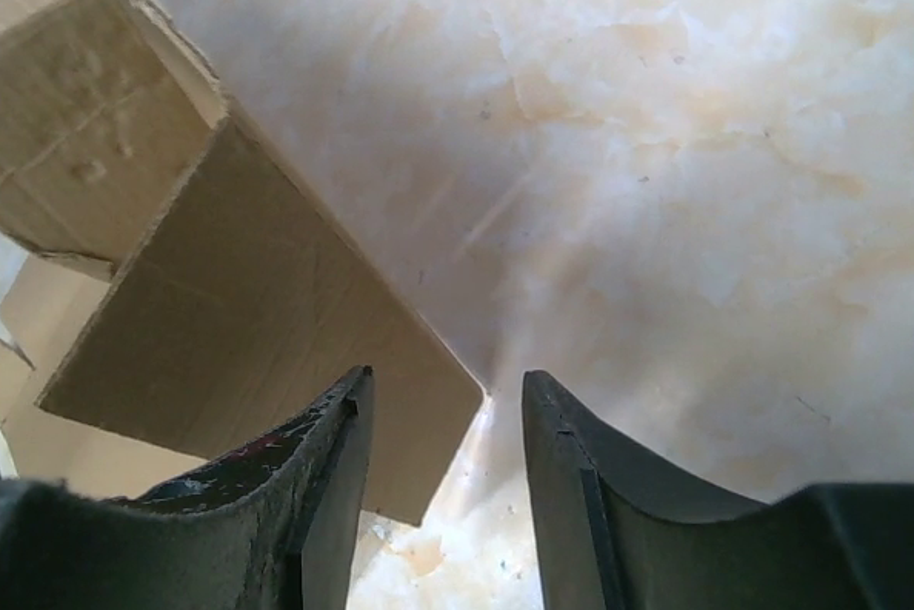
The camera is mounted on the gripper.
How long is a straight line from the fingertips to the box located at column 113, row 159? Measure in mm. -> Distance is 102 mm.
